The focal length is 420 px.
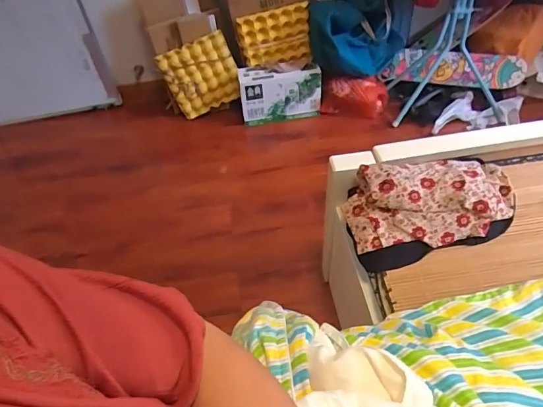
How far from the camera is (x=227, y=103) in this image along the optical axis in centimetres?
183.9

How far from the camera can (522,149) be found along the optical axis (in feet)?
3.156

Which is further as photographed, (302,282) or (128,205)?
(128,205)

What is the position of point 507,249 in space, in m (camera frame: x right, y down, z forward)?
(0.466, 0.090, 0.829)

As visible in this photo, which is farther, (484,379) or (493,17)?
(493,17)

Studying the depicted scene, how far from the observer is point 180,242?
1.447m

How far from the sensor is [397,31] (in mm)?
1702

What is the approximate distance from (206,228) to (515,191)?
3.048ft

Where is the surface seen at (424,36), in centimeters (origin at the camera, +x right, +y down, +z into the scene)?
(69.0, -75.2, 189.2)

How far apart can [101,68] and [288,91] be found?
913 mm

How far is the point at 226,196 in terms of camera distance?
1.512m

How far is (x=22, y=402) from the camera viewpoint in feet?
0.711

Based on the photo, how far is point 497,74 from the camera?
5.458ft

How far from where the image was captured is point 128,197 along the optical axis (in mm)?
1642

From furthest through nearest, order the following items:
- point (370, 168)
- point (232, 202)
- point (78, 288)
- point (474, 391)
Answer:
point (232, 202)
point (370, 168)
point (474, 391)
point (78, 288)

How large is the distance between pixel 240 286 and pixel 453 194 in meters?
0.706

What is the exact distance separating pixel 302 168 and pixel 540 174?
0.831 metres

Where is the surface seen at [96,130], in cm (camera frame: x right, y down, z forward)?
(-79.5, -33.1, 191.0)

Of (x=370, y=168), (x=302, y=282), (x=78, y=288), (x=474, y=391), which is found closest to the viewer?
(x=78, y=288)

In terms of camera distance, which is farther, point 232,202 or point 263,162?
point 263,162

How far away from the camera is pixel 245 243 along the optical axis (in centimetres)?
136.7

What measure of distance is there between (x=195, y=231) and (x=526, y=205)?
986mm

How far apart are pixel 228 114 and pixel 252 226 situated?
0.664 metres
